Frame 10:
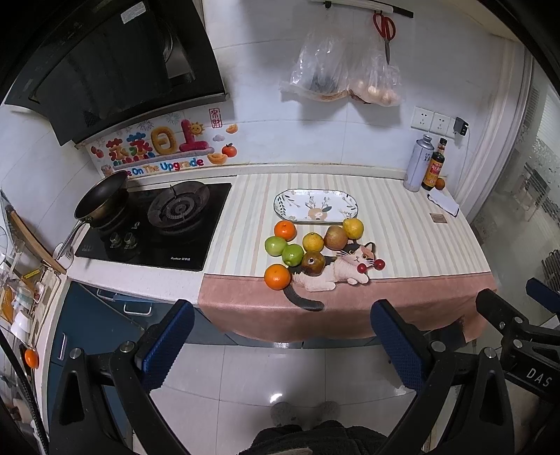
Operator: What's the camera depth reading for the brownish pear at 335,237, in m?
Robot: 0.575
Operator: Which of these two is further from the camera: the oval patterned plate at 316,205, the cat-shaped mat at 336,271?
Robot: oval patterned plate
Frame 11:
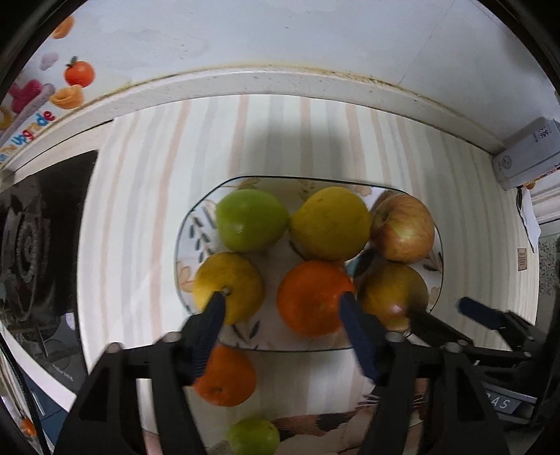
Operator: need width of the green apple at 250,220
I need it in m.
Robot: 0.059
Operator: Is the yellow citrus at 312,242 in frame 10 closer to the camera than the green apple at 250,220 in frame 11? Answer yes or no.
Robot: no
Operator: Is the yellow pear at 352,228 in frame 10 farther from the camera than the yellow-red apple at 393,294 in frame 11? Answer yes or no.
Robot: yes
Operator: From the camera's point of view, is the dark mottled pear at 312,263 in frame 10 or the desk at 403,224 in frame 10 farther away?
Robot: desk
